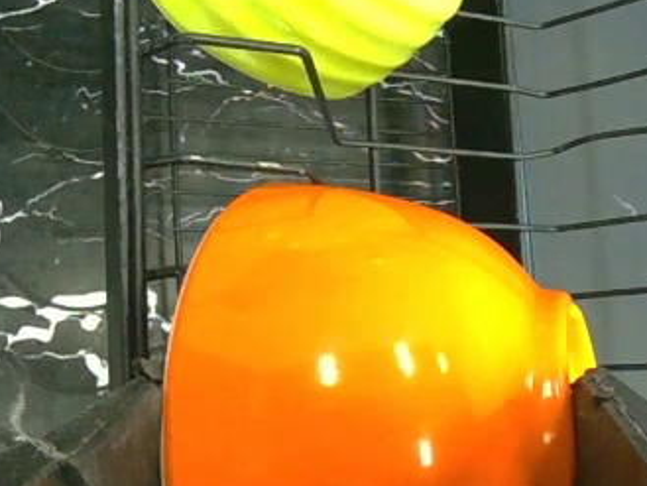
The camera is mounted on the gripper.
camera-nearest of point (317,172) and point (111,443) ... Point (111,443)
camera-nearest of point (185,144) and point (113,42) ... Point (113,42)
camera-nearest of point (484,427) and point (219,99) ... Point (484,427)
